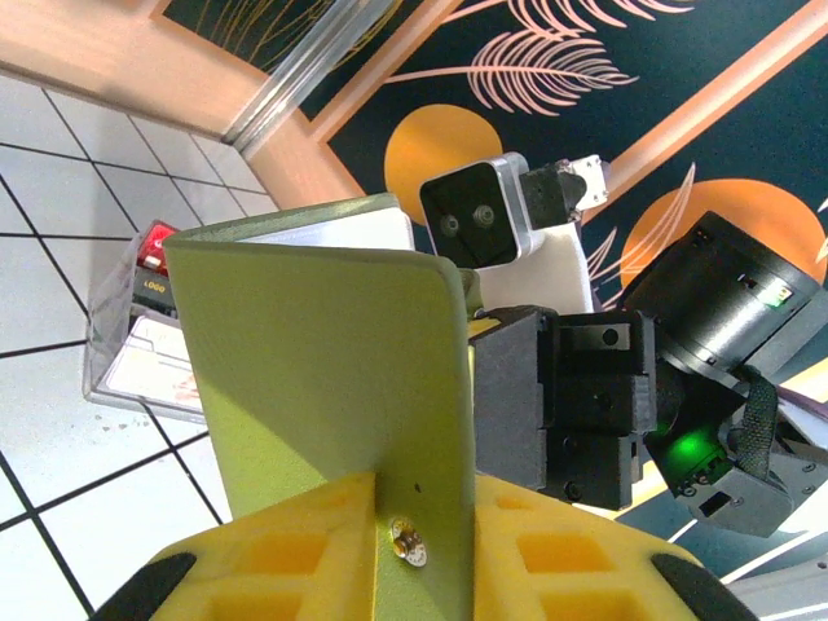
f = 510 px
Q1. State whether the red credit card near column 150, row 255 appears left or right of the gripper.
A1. I'd say left.

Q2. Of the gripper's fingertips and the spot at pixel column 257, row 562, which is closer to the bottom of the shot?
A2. The spot at pixel column 257, row 562 is closer to the bottom edge than the gripper's fingertips.

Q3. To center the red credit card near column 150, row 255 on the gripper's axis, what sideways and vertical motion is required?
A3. You'd move 20.3 centimeters to the left and 6.1 centimeters down.

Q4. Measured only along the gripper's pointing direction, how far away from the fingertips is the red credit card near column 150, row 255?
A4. Roughly 29.8 centimeters.

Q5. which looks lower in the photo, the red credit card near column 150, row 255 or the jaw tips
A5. In the photo, the jaw tips appear lower than the red credit card near column 150, row 255.

